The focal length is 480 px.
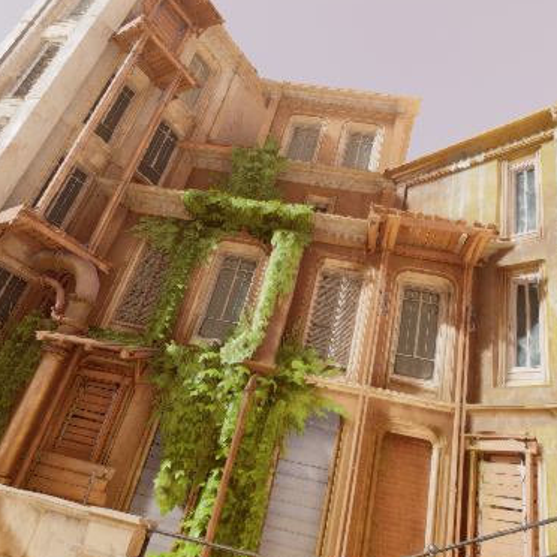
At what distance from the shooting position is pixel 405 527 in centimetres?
1035

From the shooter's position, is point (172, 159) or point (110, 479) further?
point (172, 159)

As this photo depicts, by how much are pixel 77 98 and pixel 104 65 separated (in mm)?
1724

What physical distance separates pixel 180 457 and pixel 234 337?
305 centimetres

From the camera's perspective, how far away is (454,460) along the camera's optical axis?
10262 mm

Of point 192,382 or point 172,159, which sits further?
point 172,159

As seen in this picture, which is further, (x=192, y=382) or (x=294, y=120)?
(x=294, y=120)

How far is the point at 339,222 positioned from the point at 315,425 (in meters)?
5.47

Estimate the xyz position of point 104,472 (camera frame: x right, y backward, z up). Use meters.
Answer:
(-3.82, -10.94, -4.27)

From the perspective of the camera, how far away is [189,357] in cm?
1181

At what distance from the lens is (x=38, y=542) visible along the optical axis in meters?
5.75

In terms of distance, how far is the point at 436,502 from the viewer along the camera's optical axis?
10289 mm

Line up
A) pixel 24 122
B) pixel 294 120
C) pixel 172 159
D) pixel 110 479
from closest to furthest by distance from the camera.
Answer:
pixel 110 479, pixel 24 122, pixel 172 159, pixel 294 120

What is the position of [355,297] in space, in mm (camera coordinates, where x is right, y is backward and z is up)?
(2158, -13086, -497)

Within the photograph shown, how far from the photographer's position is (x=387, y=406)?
439 inches

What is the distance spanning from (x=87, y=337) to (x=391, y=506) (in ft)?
26.2

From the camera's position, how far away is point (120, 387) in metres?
11.9

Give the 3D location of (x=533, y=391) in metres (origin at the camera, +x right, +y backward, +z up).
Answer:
(5.59, -10.20, -2.45)

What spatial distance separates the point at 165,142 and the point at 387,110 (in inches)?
344

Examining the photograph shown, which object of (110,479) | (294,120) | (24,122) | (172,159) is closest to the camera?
(110,479)

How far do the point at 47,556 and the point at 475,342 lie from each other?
32.2ft

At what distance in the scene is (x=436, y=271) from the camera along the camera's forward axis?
1278 centimetres

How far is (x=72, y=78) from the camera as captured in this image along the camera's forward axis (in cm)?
1460
